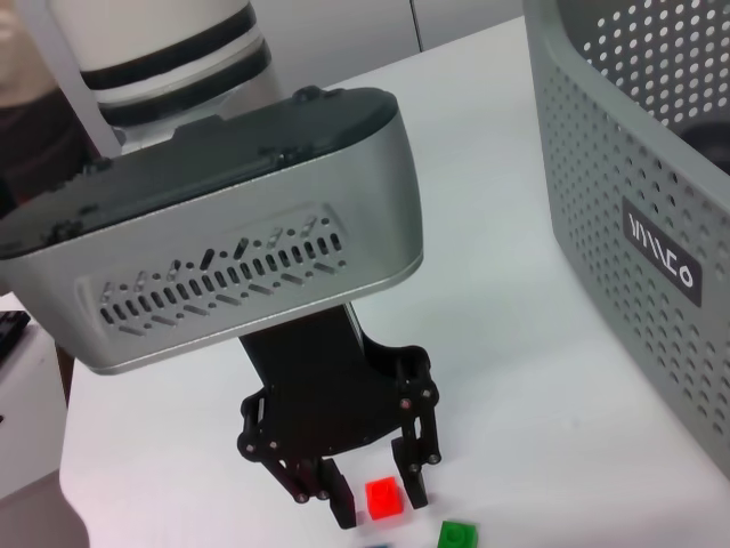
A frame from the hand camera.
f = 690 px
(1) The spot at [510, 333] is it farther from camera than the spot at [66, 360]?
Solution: nope
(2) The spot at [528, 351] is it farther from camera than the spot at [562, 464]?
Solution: yep
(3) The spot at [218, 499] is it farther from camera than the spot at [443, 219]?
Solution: nope
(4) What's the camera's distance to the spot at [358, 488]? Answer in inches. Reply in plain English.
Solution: The spot at [358, 488] lies at roughly 13.9 inches from the camera.
